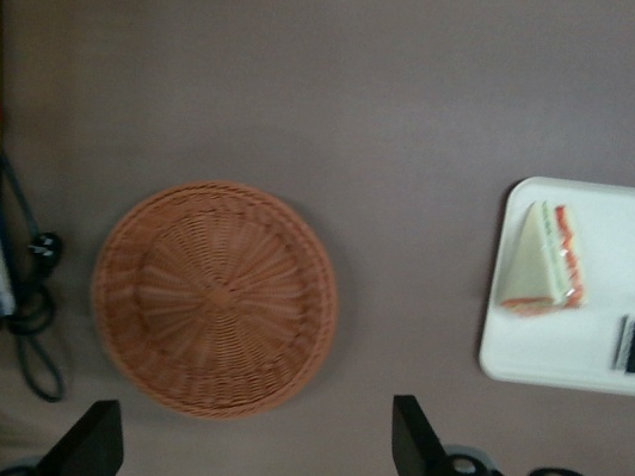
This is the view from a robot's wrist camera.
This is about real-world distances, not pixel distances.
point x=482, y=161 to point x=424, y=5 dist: 20.1 centimetres
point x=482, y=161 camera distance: 57.9 centimetres
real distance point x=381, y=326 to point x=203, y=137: 33.3 centimetres
